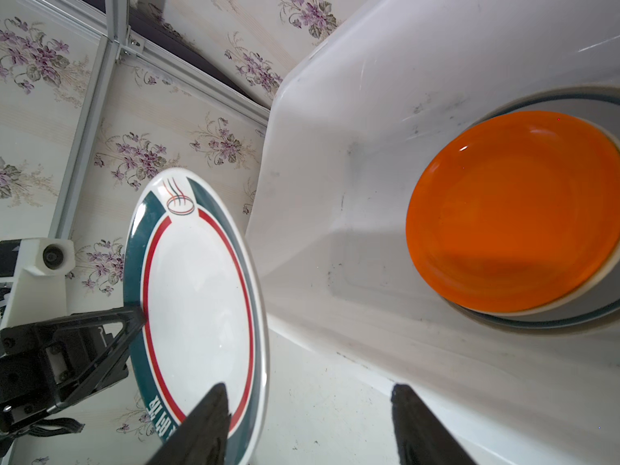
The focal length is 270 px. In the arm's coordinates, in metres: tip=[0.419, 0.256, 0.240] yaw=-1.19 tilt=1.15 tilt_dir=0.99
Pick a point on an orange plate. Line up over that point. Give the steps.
Orange plate: at (520, 211)
Spot straight below the gripper: (441, 386)
Offset right in the picture ≈ 0.038 m
Offset up in the picture ≈ 0.112 m
Picture right, in the arm's axes = (cos(yaw), sin(yaw)) = (cos(-1.19), sin(-1.19)) = (0.372, -0.928)
Picture up, in the arm's axes = (-sin(yaw), cos(yaw)) = (0.928, 0.372)
Move = offset right × picture right + offset up × picture up = 0.038 × (0.372, -0.928) + 0.112 × (0.928, 0.372) = (0.118, 0.006) m
New position = tip + move = (0.419, 0.256) + (0.118, 0.006) = (0.537, 0.262) m
Distance to move = √(0.118² + 0.006²) = 0.118 m
Lined up already (within 0.02 m)? 0.118 ≥ 0.02, so no
